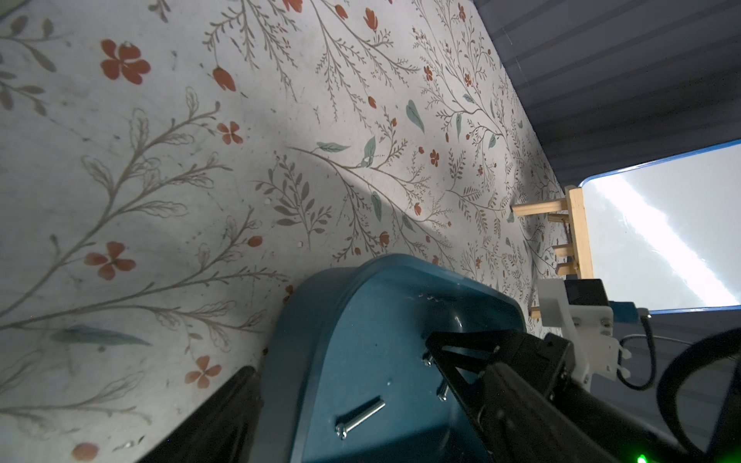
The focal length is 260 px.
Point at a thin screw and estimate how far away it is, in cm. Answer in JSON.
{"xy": [343, 428], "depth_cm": 16.9}
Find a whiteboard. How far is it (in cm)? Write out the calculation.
Location: (662, 208)
Edge pixels: (660, 160), (671, 310)
Span in the image = √((671 - 660)² + (310 - 160)²) = 150 px
Physical span ≈ 20.0 cm
Depth = focal length · physical span / span in the image = 260 · 20.0 / 150 = 34.7 cm
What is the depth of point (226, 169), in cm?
13.5
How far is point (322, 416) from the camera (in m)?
0.162
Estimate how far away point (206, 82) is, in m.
0.130
